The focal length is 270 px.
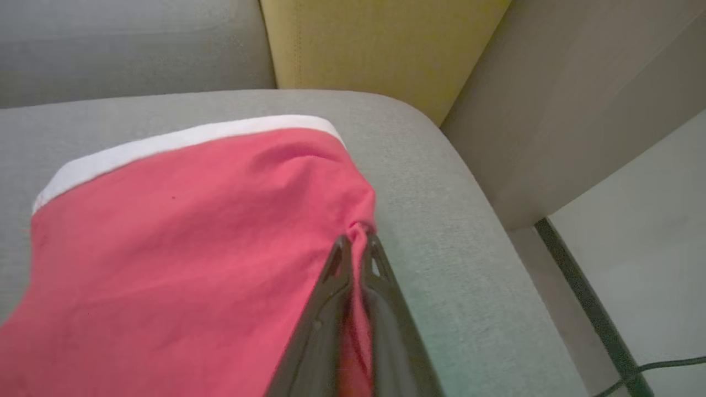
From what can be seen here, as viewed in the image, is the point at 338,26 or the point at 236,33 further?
the point at 236,33

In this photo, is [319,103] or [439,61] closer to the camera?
[319,103]

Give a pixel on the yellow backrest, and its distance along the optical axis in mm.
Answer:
[375, 44], 330 mm

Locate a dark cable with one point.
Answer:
[670, 363]

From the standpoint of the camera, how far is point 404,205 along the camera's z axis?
0.685ft

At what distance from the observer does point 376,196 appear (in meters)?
0.209

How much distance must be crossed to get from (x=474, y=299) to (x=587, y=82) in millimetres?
318

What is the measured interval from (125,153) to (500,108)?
48.6 centimetres

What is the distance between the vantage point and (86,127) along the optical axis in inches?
8.96

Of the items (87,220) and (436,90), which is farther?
(436,90)

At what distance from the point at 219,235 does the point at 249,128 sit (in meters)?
0.103

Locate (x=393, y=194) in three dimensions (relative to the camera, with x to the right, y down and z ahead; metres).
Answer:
(0.031, -0.021, 0.213)

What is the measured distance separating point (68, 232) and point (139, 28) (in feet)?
1.027

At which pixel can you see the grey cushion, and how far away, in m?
(474, 231), 0.212 m

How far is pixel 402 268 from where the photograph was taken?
18.0 cm

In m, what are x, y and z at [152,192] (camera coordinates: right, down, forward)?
(-0.131, -0.018, 0.174)

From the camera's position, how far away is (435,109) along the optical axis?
451 mm

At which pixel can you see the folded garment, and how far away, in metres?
[181, 231], 0.155 metres

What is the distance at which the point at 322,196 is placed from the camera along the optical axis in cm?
16.2

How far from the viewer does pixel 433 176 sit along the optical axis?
23.7 centimetres

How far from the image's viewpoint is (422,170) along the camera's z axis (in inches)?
9.38
